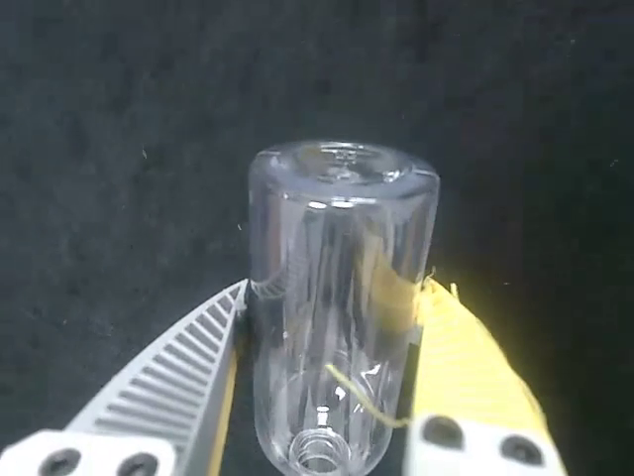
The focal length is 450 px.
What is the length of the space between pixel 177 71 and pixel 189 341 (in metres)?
0.110

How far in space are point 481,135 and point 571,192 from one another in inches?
1.50

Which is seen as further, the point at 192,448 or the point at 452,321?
the point at 452,321

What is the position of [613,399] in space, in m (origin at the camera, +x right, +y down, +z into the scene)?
(0.115, 0.062, 0.167)

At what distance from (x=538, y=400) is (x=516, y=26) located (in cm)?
13.7

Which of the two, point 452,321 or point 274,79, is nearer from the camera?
point 452,321

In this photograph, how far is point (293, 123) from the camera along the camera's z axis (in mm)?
168

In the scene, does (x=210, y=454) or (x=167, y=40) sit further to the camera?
(x=167, y=40)

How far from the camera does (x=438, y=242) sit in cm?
16.7

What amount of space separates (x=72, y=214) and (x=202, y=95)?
6.8 cm

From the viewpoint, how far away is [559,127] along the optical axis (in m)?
0.162

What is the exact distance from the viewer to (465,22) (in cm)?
16.2

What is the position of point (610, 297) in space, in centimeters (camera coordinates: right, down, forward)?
(11.1, 2.4, 16.5)

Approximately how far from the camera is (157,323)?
0.175 metres

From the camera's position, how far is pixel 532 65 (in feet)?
0.529

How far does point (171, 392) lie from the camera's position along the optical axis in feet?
0.292

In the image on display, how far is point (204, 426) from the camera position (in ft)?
0.279

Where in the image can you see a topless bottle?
(342, 239)
